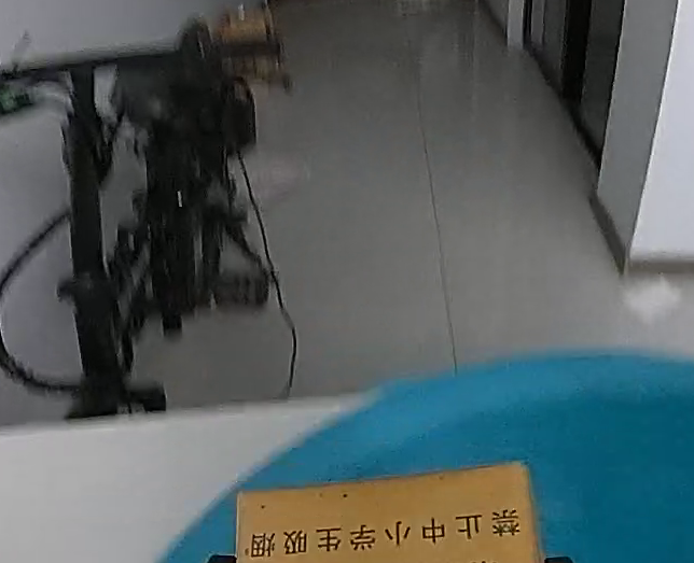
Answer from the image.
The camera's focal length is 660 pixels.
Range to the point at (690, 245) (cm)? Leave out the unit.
151.7

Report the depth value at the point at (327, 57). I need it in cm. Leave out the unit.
287.6

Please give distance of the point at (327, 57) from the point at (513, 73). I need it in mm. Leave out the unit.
822

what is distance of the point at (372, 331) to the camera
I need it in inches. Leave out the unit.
57.7

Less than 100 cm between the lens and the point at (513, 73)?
no

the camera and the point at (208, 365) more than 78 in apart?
no

